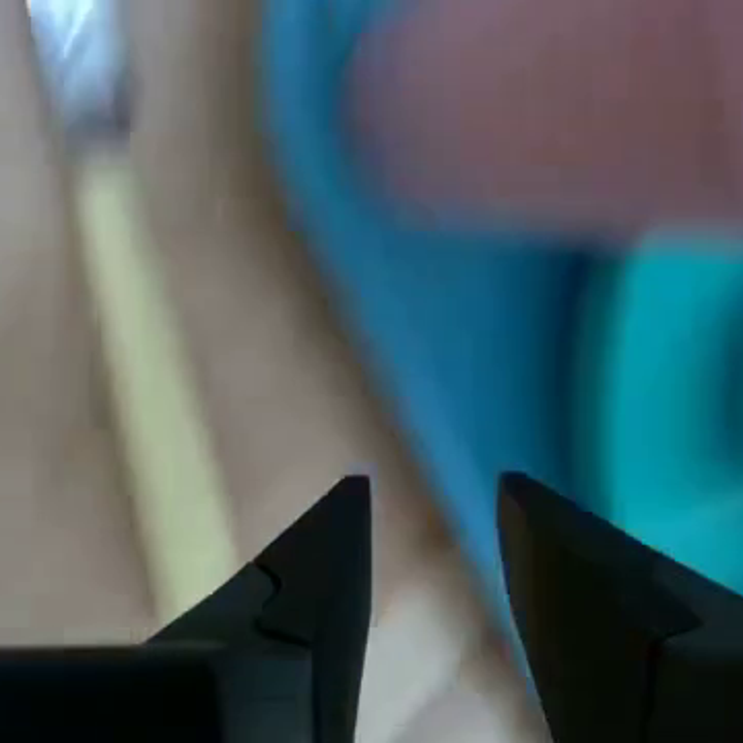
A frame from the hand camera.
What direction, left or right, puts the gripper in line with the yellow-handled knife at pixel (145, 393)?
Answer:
left
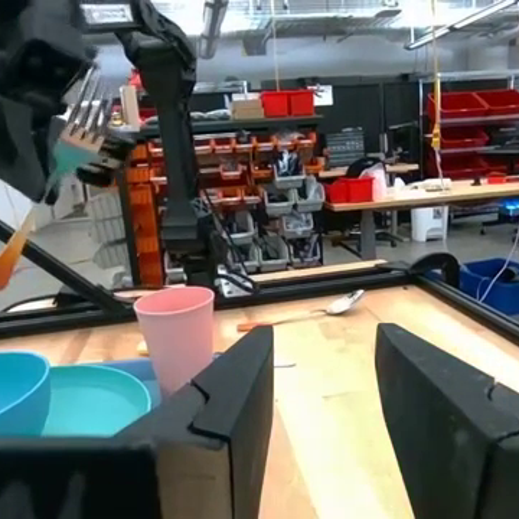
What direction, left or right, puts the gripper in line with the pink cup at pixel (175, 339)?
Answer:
left
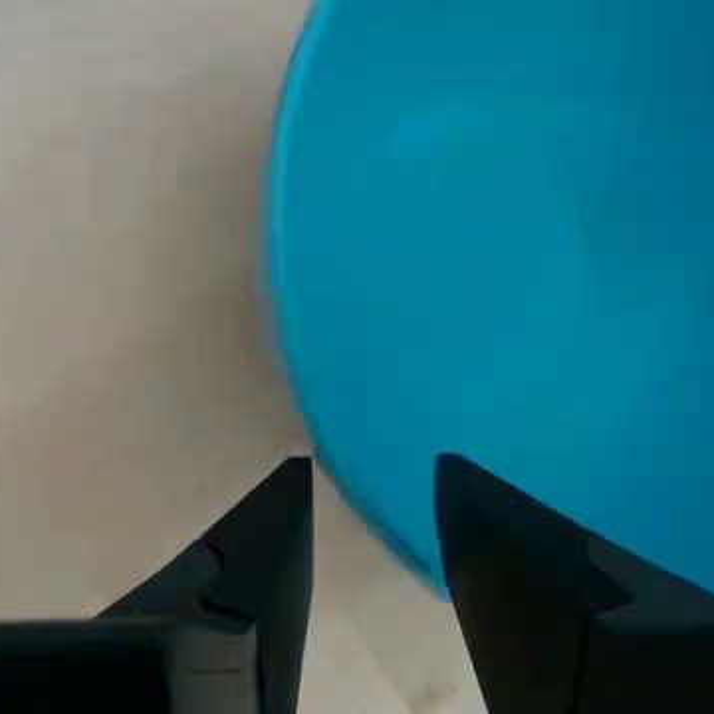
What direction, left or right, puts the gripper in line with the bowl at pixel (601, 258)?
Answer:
right
